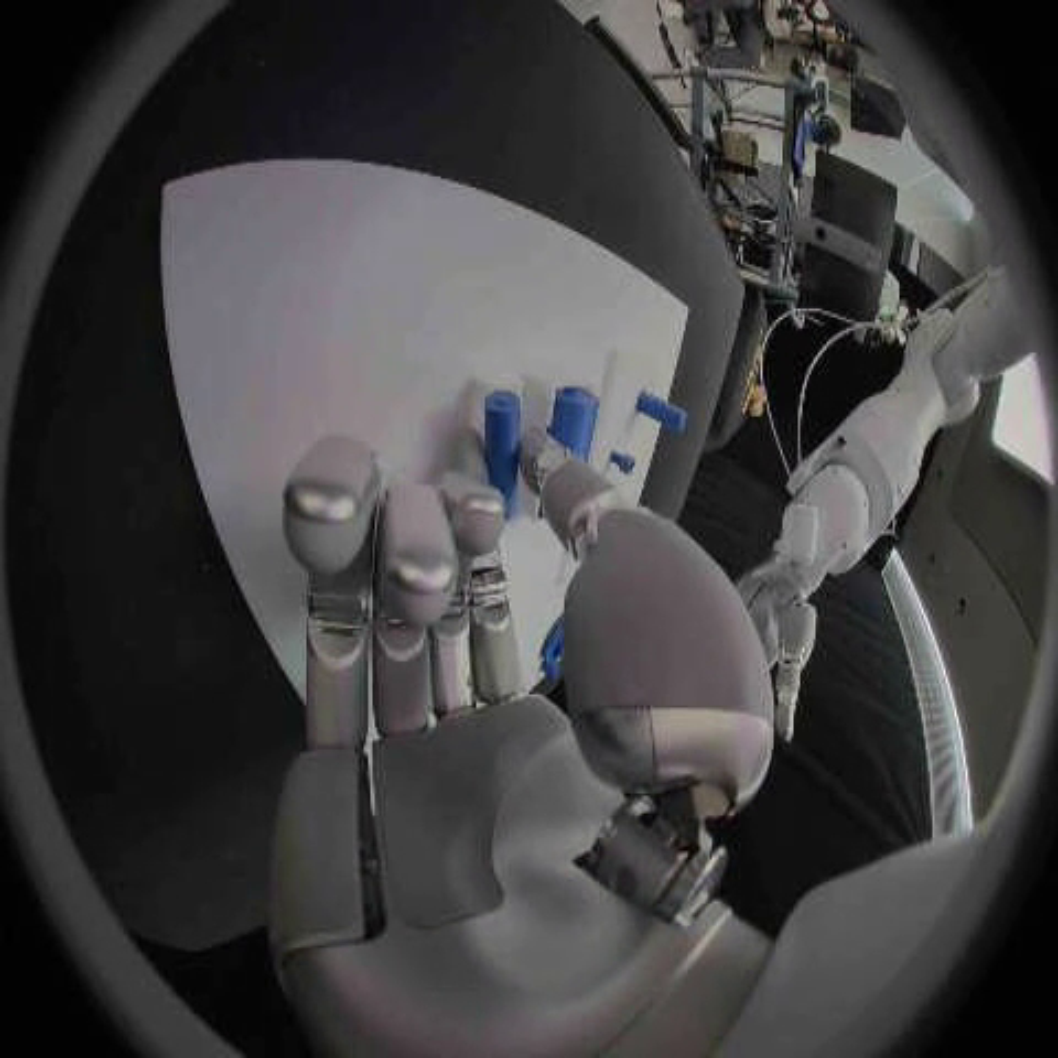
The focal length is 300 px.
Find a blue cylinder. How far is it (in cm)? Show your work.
Location: (574, 413)
Edges: (551, 416), (594, 426)
Apparent size = sqrt((594 - 551)**2 + (426 - 416)**2) = 44 px
Real size ~ 2.1 cm
Distance = focal length * real size / apparent size = 300 * 2.1 / 44 = 14.3 cm
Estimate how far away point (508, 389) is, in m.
0.139
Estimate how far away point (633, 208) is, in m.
0.144
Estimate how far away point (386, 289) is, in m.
0.083
